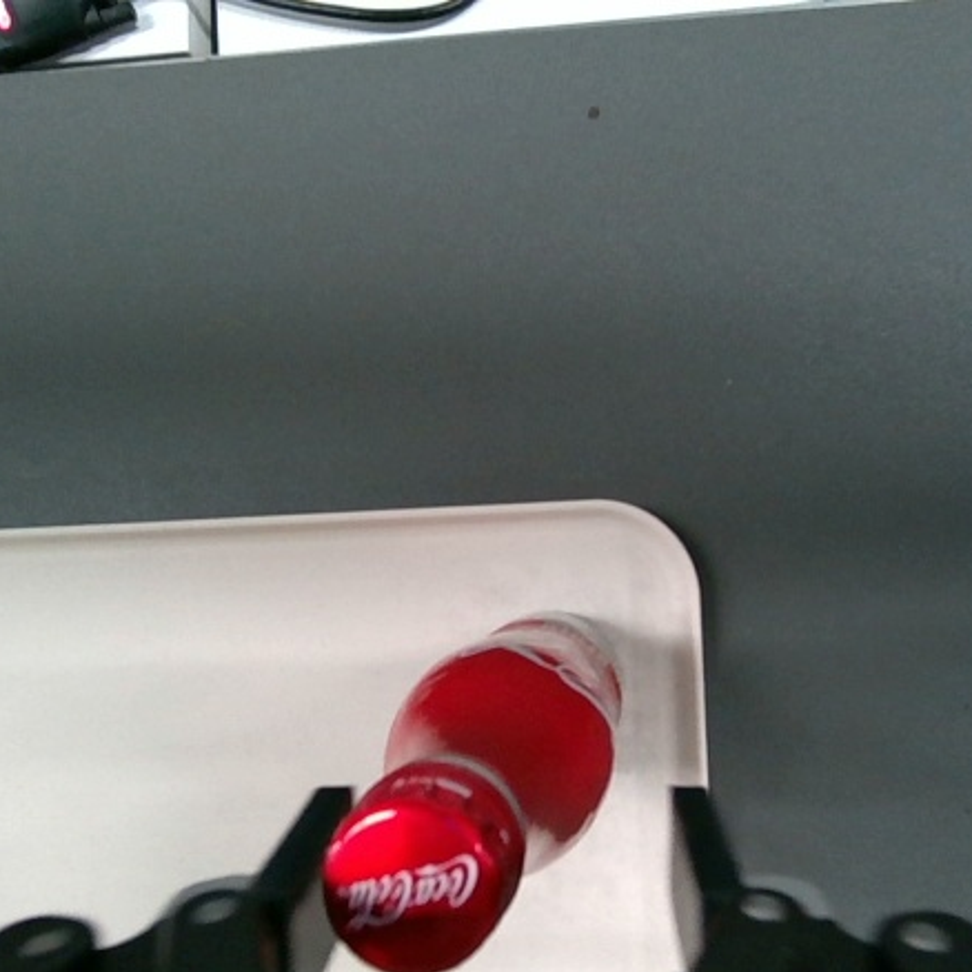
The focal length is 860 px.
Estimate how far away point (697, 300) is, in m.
0.305
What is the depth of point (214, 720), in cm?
31.4
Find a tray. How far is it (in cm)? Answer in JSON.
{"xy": [87, 720], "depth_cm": 31.8}
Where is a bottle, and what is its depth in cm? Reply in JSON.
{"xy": [491, 786], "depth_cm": 13.1}
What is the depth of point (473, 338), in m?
0.311
